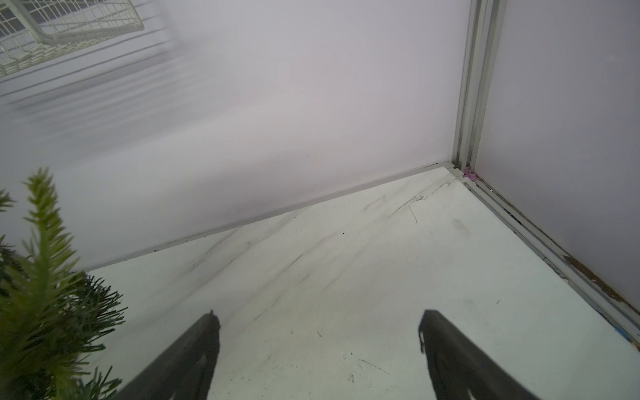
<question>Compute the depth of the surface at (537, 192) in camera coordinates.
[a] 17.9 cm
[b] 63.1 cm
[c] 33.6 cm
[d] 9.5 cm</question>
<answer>c</answer>
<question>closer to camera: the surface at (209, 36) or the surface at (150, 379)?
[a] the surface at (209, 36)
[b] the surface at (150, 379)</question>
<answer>b</answer>
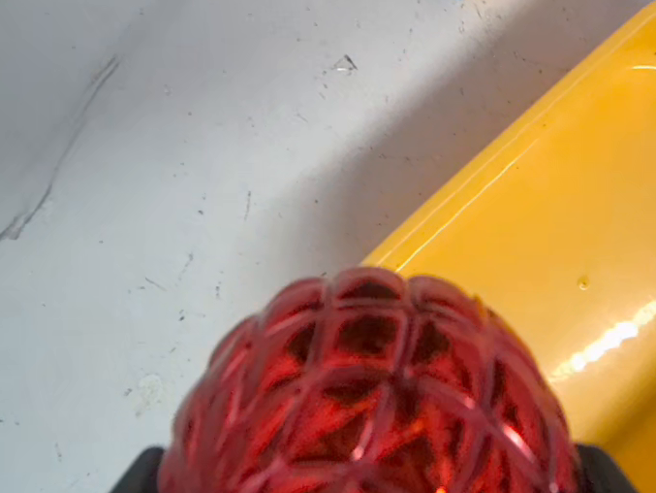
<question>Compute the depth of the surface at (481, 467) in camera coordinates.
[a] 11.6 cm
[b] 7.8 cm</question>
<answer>b</answer>
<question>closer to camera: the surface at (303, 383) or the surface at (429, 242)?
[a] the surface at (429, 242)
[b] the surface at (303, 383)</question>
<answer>b</answer>
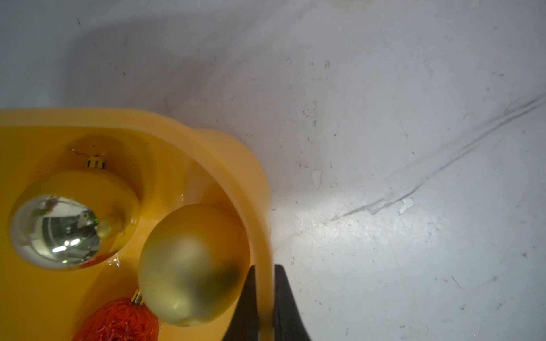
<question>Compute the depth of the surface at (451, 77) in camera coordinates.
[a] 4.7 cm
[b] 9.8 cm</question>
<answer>b</answer>
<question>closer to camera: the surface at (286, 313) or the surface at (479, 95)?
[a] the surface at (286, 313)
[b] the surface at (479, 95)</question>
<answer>a</answer>
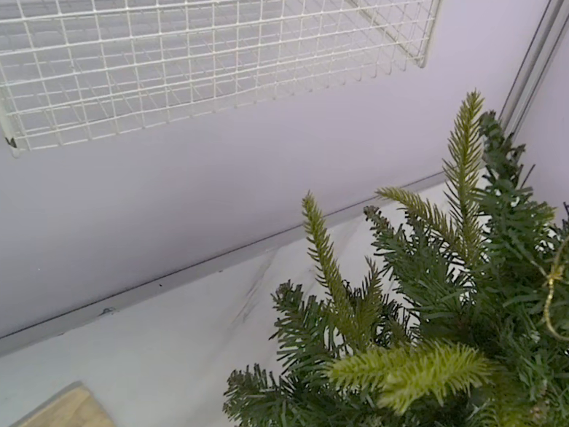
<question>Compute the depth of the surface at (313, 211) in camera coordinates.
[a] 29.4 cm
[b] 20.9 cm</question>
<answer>a</answer>
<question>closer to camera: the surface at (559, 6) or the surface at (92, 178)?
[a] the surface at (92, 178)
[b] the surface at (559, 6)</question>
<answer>a</answer>
